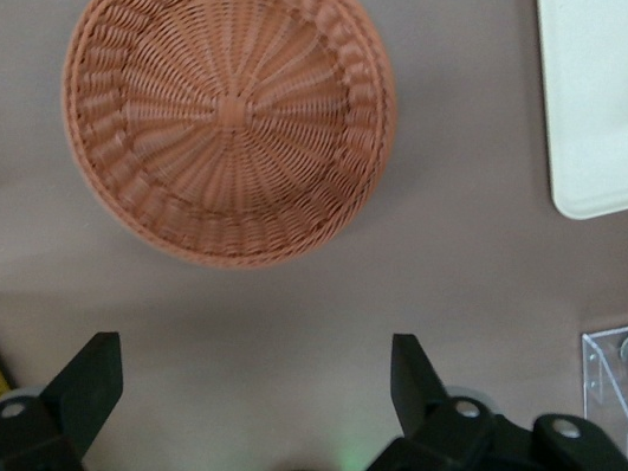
[request] Sideways distance, fingertips to the basket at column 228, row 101 in centimeters?
[reply] left by 4.9
[request] what depth is the basket at
(Unit: centimeters)
[reply] 44.0
